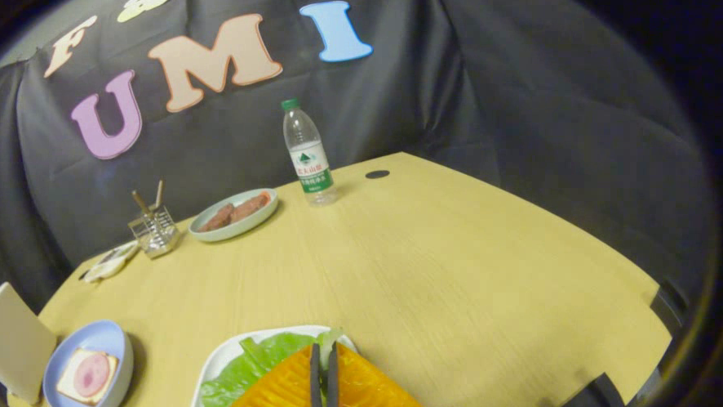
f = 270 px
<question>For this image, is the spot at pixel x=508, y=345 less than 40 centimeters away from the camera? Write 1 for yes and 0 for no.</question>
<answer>1</answer>
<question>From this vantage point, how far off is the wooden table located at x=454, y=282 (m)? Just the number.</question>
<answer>0.260</answer>
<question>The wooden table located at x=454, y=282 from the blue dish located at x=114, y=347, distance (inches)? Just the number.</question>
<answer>17.7</answer>
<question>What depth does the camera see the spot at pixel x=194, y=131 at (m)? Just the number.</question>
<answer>0.725</answer>
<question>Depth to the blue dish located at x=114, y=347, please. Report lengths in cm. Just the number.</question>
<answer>18.5</answer>
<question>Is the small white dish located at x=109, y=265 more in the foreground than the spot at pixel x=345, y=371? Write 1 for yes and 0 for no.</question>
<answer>0</answer>
